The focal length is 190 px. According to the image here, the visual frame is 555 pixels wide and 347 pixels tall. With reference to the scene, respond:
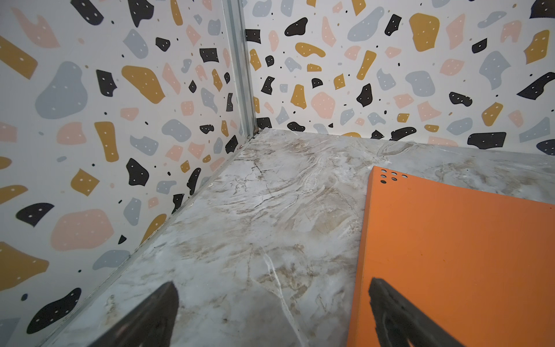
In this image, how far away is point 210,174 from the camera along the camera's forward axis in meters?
0.450

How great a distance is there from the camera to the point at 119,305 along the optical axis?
0.203 meters

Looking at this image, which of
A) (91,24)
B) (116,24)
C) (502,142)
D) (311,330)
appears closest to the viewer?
(311,330)

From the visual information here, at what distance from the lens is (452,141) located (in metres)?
0.416

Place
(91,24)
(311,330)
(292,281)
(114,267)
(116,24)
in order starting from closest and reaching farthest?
(311,330) < (292,281) < (91,24) < (116,24) < (114,267)

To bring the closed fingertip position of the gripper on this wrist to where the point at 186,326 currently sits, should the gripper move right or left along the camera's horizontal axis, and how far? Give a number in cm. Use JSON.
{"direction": "left", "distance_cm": 8.2}

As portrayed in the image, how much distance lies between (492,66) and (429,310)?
42.1 centimetres

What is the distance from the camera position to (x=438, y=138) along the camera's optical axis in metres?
0.423

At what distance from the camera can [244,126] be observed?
0.544m

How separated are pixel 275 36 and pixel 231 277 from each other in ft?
1.502

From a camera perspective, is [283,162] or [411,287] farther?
[283,162]

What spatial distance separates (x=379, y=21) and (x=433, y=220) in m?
0.344

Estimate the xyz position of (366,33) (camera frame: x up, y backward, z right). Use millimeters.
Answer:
(270, -372, 179)

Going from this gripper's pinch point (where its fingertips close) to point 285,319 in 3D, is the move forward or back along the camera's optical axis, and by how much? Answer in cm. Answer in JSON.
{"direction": "forward", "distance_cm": 8.4}

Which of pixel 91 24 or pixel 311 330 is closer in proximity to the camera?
pixel 311 330

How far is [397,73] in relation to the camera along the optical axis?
1.280 ft

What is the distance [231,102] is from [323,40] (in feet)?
0.799

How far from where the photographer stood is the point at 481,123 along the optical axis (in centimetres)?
38.4

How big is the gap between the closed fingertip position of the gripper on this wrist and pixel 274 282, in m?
0.122

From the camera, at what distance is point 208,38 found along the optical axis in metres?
0.387

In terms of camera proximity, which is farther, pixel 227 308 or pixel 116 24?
pixel 116 24

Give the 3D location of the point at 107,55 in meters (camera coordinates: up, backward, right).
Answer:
(0.150, -0.244, -0.210)

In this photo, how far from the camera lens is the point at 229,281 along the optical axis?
0.692ft

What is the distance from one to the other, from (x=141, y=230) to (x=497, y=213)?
0.505 meters

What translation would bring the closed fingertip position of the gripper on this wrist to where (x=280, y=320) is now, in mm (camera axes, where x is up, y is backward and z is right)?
(-67, -84, 7)

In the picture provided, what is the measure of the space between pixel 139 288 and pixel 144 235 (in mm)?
129

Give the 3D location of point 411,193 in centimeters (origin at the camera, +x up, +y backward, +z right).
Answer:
(-1.4, -27.0, 19.3)
